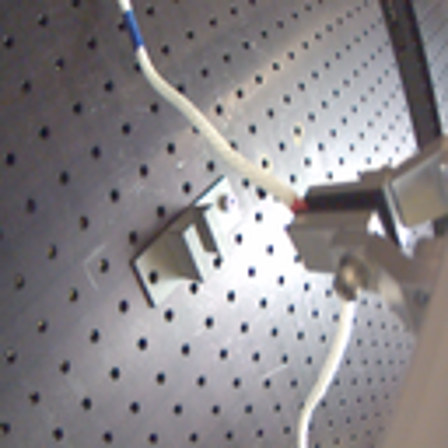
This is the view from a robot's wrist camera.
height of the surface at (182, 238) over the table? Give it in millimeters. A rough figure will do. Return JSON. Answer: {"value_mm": 25}
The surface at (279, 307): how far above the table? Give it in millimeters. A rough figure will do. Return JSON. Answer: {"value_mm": 0}
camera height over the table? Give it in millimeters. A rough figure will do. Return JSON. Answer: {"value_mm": 227}
